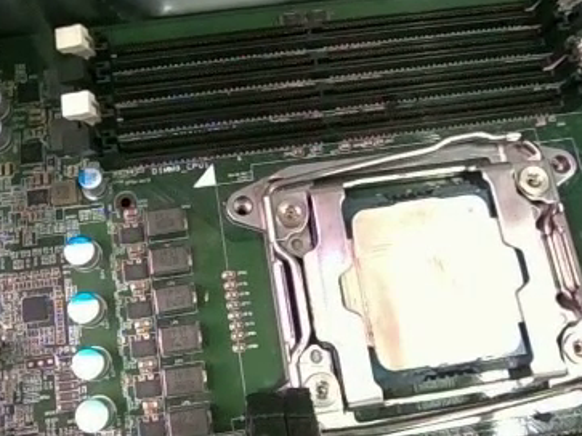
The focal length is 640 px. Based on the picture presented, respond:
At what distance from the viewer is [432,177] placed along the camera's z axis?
0.183 metres

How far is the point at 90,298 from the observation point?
0.160 meters

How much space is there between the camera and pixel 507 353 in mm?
172

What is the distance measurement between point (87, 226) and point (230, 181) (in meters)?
0.042

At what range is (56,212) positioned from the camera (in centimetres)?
17.3

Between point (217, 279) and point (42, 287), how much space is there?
0.047m

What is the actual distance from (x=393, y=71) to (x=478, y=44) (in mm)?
28

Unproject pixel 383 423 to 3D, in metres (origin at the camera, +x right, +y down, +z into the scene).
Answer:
(0.023, 0.052, 0.168)

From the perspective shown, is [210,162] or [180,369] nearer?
[180,369]

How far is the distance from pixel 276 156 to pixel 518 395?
0.297 feet

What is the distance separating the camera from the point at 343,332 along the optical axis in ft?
0.551

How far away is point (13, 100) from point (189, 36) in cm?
5.5

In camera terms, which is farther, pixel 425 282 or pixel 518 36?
pixel 518 36

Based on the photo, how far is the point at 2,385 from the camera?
0.161 m

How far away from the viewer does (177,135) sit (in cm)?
17.9

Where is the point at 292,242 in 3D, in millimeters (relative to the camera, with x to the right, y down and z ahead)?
(0, 7, 174)

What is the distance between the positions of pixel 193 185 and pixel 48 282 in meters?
0.047

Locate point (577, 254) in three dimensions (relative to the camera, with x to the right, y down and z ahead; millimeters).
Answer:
(81, 10, 187)

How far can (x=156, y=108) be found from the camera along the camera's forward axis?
0.586ft

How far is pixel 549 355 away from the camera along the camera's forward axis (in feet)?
0.566

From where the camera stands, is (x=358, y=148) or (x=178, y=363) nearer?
(x=178, y=363)
